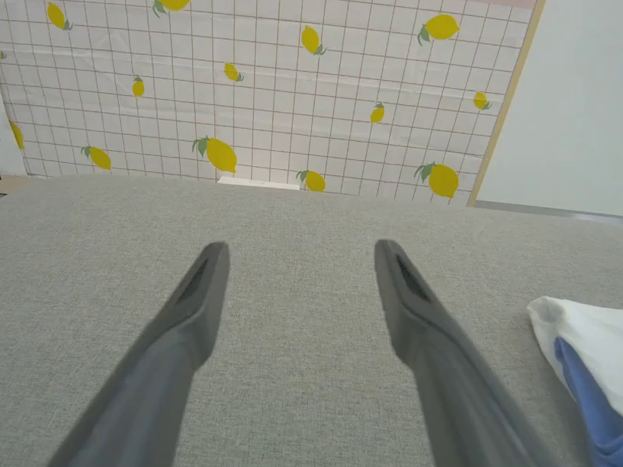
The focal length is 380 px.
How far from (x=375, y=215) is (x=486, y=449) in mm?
391

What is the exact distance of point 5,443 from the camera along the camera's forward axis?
199 millimetres

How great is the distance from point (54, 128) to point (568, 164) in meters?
1.496

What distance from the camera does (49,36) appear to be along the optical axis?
836mm

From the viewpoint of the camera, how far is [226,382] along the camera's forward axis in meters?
0.247

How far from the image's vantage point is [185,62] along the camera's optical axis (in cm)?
87.0

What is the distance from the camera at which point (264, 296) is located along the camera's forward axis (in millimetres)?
316

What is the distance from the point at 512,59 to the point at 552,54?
0.250m

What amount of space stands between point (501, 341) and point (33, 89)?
45.30 inches

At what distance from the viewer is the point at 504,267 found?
1.263ft

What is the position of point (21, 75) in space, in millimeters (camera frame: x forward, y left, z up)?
(885, 737, 403)

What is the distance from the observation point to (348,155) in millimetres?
989

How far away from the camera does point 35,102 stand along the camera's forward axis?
92.2cm

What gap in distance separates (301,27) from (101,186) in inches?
23.32

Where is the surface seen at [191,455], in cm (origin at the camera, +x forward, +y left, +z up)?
(20.9, 6.8, -12.6)

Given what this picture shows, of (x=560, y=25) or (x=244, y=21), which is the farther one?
(x=560, y=25)

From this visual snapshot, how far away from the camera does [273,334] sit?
0.934 ft

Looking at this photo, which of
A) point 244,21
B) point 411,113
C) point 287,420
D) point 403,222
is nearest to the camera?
point 287,420

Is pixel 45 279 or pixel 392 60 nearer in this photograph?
pixel 45 279

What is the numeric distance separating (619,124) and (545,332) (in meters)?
1.141

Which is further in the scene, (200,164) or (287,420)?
(200,164)

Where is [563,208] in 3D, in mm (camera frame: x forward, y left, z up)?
(1251, -815, 82)

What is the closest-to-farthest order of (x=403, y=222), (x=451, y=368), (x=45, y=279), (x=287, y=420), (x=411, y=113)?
(x=451, y=368)
(x=287, y=420)
(x=45, y=279)
(x=403, y=222)
(x=411, y=113)
